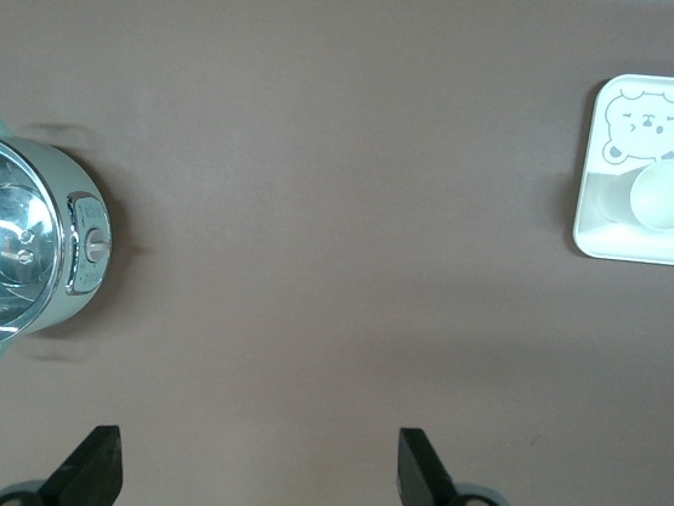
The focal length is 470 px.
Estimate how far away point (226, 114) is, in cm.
60.7
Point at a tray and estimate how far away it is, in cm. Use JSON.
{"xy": [598, 229], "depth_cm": 58.0}
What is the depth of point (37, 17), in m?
0.608
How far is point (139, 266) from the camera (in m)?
0.641
